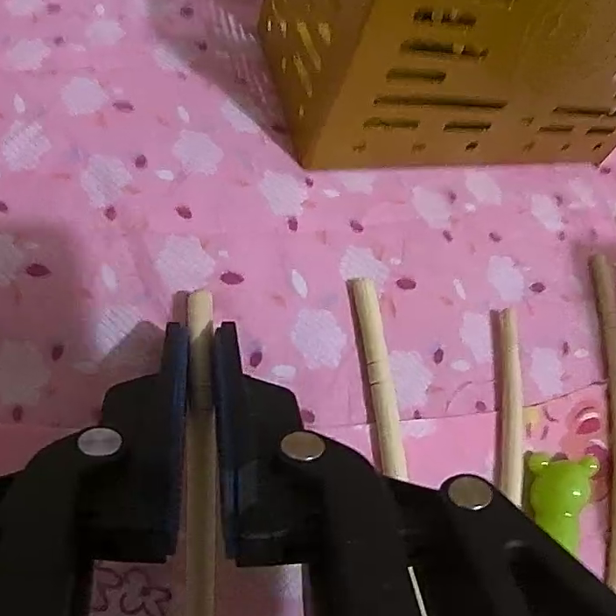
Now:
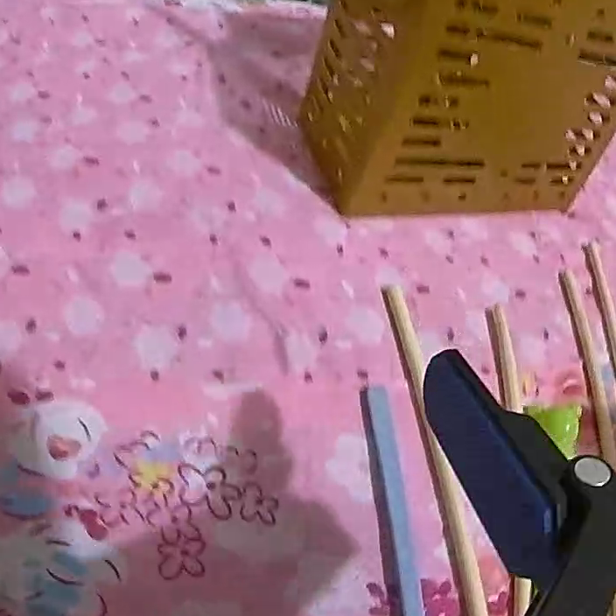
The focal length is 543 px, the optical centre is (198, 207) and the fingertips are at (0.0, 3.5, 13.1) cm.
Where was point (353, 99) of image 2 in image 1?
[318, 3]
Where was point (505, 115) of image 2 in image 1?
[537, 44]
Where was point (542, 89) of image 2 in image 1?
[592, 14]
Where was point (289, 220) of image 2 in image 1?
[222, 178]
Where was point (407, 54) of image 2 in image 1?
out of view
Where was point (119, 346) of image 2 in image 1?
out of view
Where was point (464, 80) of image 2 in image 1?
out of view
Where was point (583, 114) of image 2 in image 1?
out of view
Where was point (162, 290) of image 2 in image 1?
[34, 288]
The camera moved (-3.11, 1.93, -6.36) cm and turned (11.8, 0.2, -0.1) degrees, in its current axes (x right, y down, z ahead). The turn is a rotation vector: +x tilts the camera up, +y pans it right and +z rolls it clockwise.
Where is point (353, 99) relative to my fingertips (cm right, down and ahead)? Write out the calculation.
Same point in image 1: (318, 3)
Lens distortion: large, but it mostly cancels out here
Corrected for the turn = (318, 3) rotated by (-11.8, -0.2, 0.1) degrees = (310, 123)
Parallax in x = 310 - 353 = -43 px
Pixels from centre = 310 - 198 = 112 px
Depth = (focal length × move right - pixels from centre × move ahead) / parallax = (543 × (-3.11) - 112 × (-6.36)) / (-43) = (-1688.73 - (-712.32)) / (-43) = -976.41 / (-43) = 22.7 cm
Right of the camera ≈ 6.8 cm
Down from the camera ≈ -4.7 cm
Offset = (right, down, depth) - fingertips = (6.8, -4.7, 22.7) - (0.0, 3.5, 13.1) = (6.8, -8.2, 9.6) cm
Would closing now pinch that exact spot? no
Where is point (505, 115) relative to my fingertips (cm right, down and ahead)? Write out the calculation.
Same point in image 1: (537, 44)
Lens distortion: too large to triangulate
Depth ≈ 20.2 cm
Right of the camera ≈ 13.0 cm
Down from the camera ≈ -3.9 cm
Offset = (right, down, depth) - fingertips = (13.0, -3.9, 20.2) - (0.0, 3.5, 13.1) = (13.0, -7.4, 7.1) cm
Would closing now pinch that exact spot? no
